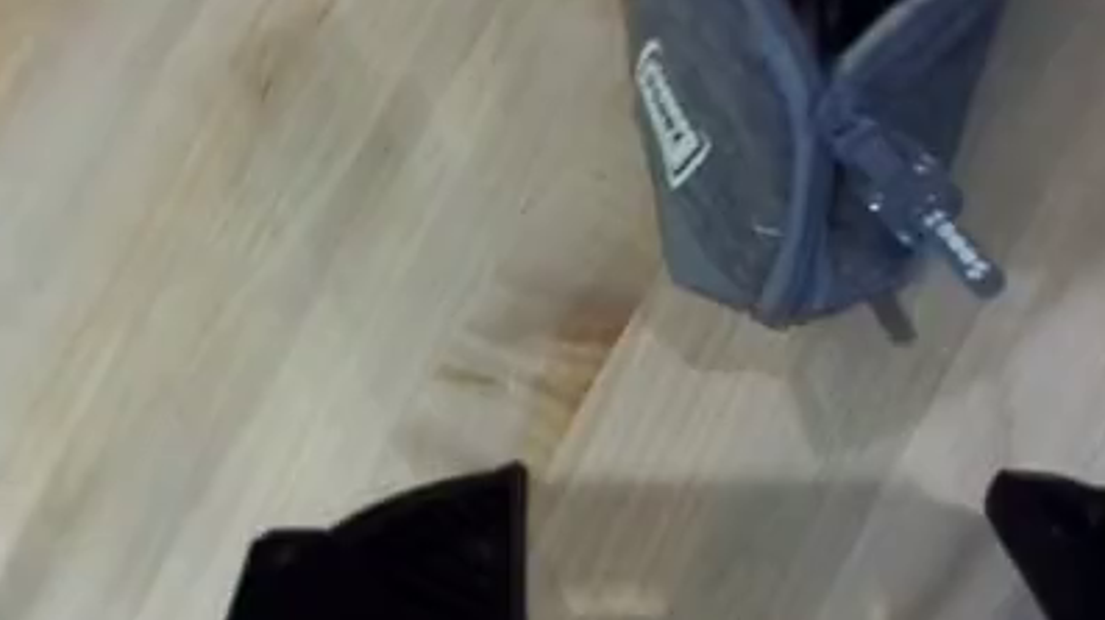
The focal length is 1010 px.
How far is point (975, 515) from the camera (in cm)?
29.9
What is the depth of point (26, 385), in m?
0.33
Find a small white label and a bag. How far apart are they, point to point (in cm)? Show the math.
Small white label: pixel (686, 148), depth ≈ 28.0 cm
Bag: pixel (803, 148), depth ≈ 24.2 cm
Difference across the image ≈ 2.4 cm
Depth difference = 28.0 − 24.2 = 3.8 cm
Distance = √(difference across the image² + depth difference²) = √(2.4² + 3.8²) = 4.5 cm
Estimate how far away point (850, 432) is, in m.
0.31
